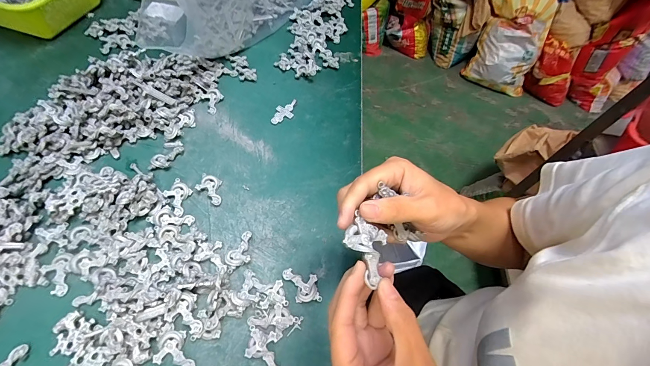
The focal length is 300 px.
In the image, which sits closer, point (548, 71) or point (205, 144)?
point (205, 144)

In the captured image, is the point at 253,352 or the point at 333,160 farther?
the point at 333,160

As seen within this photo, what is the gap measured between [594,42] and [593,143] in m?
1.310

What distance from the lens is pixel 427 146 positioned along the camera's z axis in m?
1.461

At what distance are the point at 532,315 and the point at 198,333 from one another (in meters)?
0.296

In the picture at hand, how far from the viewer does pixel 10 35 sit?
1.748ft

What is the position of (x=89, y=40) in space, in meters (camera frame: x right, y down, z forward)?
(-0.426, -0.258, 0.546)

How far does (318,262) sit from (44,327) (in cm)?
28.7

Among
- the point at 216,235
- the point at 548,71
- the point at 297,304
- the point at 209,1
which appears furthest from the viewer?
the point at 548,71

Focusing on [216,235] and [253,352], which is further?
[216,235]

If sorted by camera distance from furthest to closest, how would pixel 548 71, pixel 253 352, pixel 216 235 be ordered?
pixel 548 71 → pixel 216 235 → pixel 253 352

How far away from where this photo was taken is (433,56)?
1.910 meters

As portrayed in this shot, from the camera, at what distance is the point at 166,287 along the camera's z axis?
32.0cm

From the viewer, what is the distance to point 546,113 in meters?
1.770

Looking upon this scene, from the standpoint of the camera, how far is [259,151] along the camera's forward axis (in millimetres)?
442

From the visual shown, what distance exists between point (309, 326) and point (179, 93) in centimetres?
37.8

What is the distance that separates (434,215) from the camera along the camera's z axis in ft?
0.725

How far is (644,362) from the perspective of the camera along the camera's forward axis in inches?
6.68

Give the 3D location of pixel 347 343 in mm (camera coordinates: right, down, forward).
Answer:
(14, 99, 185)

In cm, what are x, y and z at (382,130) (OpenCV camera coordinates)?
(28.2, -25.7, 147.8)

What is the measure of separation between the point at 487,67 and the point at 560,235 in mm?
1775

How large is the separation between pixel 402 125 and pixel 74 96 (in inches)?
51.39

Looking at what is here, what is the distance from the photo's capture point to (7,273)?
0.317m
